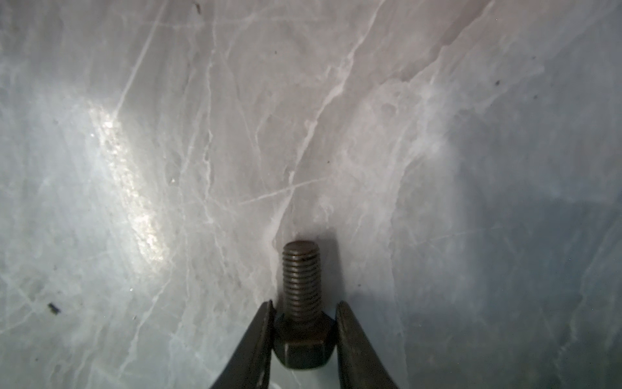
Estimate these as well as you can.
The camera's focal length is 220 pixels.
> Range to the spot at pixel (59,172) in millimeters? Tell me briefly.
The spot at pixel (59,172) sits 89 mm from the camera.
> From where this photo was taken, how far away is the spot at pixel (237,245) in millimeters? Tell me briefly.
The spot at pixel (237,245) appears at a camera distance of 97 mm.
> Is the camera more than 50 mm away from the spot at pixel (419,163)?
yes
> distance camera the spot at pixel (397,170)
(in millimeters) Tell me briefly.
Relative to the camera, the spot at pixel (397,170) sits at a depth of 95 mm.
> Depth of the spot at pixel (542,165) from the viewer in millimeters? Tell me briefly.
Looking through the camera, the spot at pixel (542,165) is about 97 mm away.
